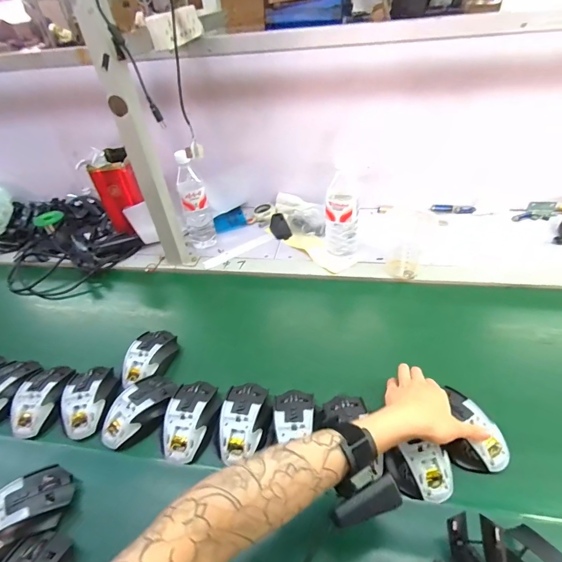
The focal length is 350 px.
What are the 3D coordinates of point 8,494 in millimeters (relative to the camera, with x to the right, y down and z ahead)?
(-329, 257, 422)

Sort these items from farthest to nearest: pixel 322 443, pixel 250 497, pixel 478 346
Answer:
pixel 478 346 > pixel 322 443 > pixel 250 497

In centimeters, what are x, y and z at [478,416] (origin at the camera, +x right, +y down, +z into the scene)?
(25.5, 17.6, 45.3)

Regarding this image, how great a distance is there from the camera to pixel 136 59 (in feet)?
1.851

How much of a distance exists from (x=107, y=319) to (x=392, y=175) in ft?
2.381

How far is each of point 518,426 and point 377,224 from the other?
50.5 cm

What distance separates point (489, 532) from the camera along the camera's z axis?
35.4cm

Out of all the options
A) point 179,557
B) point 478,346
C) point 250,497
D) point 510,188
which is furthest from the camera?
point 510,188

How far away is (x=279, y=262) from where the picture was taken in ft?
2.609

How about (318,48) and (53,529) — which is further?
(318,48)

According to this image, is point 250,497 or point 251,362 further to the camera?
point 251,362

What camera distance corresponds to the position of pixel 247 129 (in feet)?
2.796

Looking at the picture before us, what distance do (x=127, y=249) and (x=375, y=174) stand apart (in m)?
0.638

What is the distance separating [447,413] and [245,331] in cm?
45.3

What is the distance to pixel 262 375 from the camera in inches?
30.27

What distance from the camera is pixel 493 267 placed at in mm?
731

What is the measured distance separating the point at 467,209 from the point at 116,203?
869mm

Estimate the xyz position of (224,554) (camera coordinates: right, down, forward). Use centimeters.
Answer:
(-4.5, 22.0, 28.1)

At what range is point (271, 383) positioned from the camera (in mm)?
769

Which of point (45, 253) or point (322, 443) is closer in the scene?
point (322, 443)

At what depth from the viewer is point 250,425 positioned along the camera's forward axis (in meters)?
0.475

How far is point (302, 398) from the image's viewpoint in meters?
0.501

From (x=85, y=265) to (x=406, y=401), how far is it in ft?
2.485
